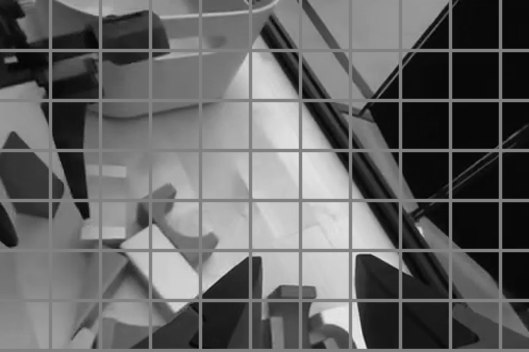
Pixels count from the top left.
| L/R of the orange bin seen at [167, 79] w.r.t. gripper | Left. |
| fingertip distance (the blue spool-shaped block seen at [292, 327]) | 197 millimetres. |
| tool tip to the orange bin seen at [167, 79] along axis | 241 millimetres. |
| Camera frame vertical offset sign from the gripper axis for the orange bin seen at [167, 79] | Up. |
